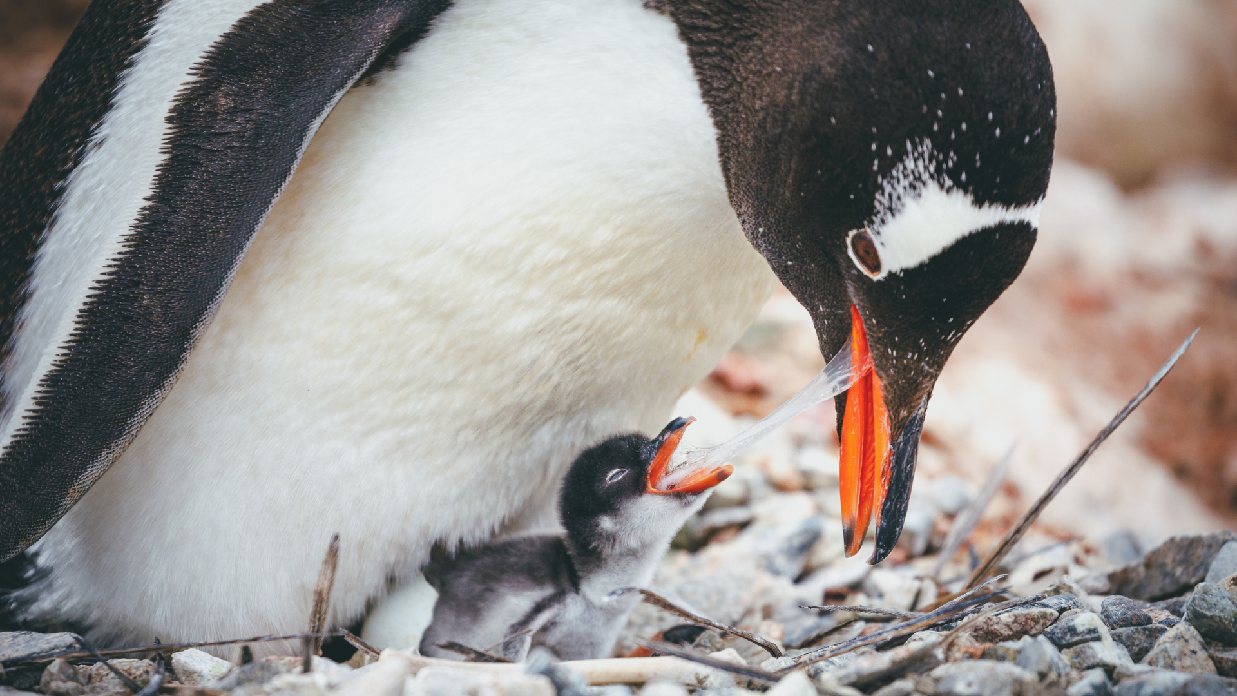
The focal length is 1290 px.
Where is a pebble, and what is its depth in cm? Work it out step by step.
Pixel: (1012, 624)
Endpoints: (968, 634), (1056, 615)
Apparent size = √((1056 - 968)² + (634 - 615)²) = 90 px
Real size ≈ 2.3 cm
Distance from the camera = focal length × real size / apparent size = 1290 × 2.3 / 90 = 33.0 cm
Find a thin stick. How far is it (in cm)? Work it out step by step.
Pixel: (1070, 471)
Endpoints: (969, 585), (1196, 330)
Apparent size = √((1196 - 969)² + (585 - 330)²) = 341 px
Real size ≈ 10.1 cm
Distance from the camera = focal length × real size / apparent size = 1290 × 10.1 / 341 = 38.2 cm
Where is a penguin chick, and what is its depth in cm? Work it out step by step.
Pixel: (574, 560)
Endpoints: (441, 657), (730, 466)
Apparent size = √((730 - 441)² + (657 - 466)²) = 346 px
Real size ≈ 10.3 cm
Distance from the camera = focal length × real size / apparent size = 1290 × 10.3 / 346 = 38.4 cm
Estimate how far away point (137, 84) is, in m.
0.33
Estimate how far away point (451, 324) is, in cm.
35.1
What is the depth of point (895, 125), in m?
0.31
